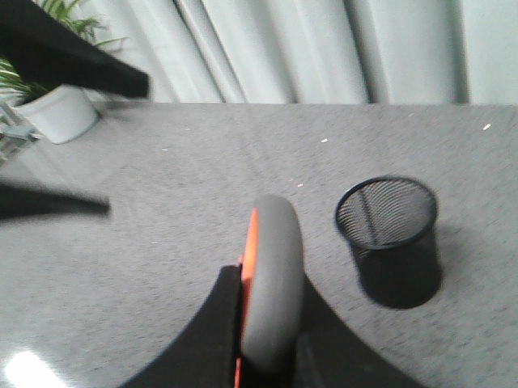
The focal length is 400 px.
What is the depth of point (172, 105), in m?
0.98
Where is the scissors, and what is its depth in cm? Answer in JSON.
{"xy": [271, 234], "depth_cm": 8.2}
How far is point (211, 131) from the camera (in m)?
0.80
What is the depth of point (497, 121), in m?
0.52
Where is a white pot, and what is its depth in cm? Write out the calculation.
Pixel: (57, 109)
Endpoints: (47, 94), (69, 141)
Apparent size = sqrt((69 - 47)^2 + (141 - 94)^2) = 52 px
Physical size ≈ 12.9 cm
Depth = focal length * physical size / apparent size = 400 * 12.9 / 52 = 99.2 cm
